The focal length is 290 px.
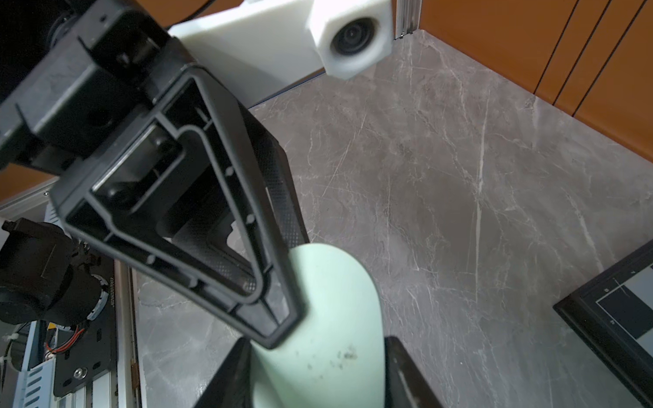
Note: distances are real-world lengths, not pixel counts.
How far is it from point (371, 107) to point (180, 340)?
0.459 m

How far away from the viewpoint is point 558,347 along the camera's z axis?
1.030 ft

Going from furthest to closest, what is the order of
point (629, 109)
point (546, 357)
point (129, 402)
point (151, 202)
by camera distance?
1. point (629, 109)
2. point (129, 402)
3. point (546, 357)
4. point (151, 202)

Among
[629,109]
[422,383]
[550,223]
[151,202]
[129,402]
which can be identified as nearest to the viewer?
[422,383]

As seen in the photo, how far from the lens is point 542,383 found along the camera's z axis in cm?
30.1

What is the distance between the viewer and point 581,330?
12.35 inches

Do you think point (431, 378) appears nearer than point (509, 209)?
Yes

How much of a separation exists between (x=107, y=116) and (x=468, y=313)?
368 millimetres

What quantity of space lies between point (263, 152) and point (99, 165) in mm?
63

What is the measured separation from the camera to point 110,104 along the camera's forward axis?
8.7 centimetres

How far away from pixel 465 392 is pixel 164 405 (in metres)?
0.319

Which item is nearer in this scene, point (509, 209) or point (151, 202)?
point (151, 202)

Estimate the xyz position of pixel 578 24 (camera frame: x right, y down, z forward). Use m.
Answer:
(0.373, -0.250, 0.427)

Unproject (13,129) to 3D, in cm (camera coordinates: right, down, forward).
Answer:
(-9.2, -2.1, 8.2)

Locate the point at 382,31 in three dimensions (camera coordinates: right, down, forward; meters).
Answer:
(0.023, -0.067, 0.118)

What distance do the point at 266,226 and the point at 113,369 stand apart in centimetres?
41.0

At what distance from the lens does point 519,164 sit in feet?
1.432

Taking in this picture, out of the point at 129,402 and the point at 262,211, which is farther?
the point at 129,402

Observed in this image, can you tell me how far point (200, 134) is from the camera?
0.289ft

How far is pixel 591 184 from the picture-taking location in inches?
15.91

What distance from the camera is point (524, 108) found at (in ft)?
1.620

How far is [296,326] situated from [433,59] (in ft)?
2.131

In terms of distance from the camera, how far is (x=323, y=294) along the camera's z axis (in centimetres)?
8.8
